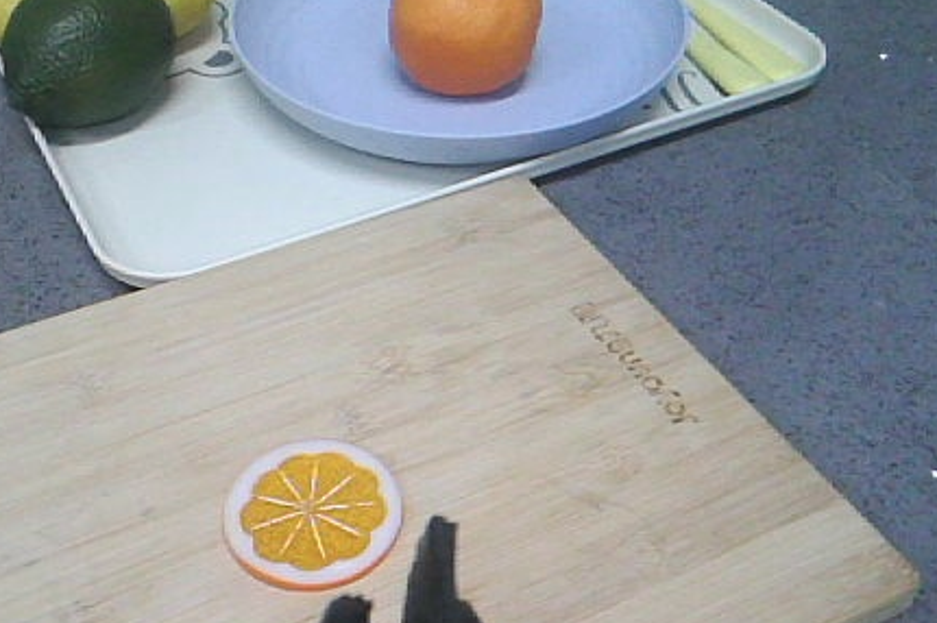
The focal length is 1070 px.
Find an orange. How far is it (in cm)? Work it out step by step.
Pixel: (463, 11)
Edges: (391, 26), (537, 26)
Span in pixels = 537 - 391 = 146 px
Physical span ≈ 6.8 cm
Depth = focal length * physical span / span in pixels = 1070 * 6.8 / 146 = 49.8 cm
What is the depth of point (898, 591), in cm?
32.8
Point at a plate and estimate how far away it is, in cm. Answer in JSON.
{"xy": [308, 11], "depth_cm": 59.2}
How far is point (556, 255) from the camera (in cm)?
43.4
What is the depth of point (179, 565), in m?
0.334
